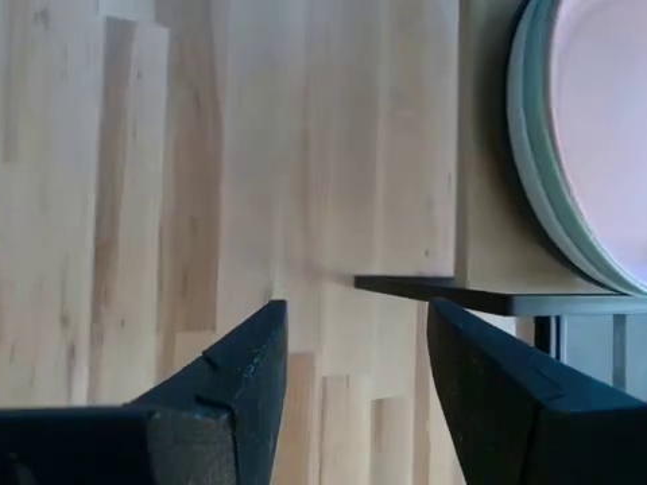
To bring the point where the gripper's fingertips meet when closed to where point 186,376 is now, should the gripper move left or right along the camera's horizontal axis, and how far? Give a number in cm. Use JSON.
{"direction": "left", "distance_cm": 3.1}

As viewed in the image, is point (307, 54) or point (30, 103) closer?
point (30, 103)

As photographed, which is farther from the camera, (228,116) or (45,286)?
(228,116)

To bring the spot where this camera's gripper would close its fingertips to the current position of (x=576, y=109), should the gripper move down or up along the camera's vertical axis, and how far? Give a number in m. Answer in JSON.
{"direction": "up", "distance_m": 0.086}

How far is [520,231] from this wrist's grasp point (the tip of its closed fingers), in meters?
0.170

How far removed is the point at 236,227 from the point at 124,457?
0.315 metres

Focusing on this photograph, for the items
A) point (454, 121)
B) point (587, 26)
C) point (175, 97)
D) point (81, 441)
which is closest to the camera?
point (81, 441)

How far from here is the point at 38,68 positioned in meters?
0.298

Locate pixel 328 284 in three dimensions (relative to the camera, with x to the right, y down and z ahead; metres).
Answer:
(0.004, 0.036, 0.371)

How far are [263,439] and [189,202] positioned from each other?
27.9 cm

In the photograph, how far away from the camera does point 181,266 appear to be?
329 mm

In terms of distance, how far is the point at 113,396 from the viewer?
1.018 feet

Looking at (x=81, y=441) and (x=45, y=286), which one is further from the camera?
(x=45, y=286)

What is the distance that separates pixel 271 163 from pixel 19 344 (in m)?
0.220

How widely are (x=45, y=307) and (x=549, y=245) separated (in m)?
0.324

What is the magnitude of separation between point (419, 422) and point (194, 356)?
8.39 inches

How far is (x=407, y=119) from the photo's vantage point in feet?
1.321

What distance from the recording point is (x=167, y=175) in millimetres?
327

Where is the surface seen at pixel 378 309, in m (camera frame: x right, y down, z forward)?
(0.048, 0.059, 0.387)

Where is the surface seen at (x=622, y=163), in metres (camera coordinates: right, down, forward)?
(0.160, -0.042, 0.234)

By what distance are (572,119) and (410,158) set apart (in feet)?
0.626

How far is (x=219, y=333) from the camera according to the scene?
338 millimetres

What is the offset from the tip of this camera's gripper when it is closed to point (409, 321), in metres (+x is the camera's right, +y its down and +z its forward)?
(0.068, 0.053, 0.288)

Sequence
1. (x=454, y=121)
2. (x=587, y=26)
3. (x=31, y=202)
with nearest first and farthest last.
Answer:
(x=587, y=26), (x=31, y=202), (x=454, y=121)

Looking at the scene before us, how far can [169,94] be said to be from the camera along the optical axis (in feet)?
1.077

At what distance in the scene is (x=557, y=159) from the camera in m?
0.195

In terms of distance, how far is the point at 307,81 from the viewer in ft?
1.208
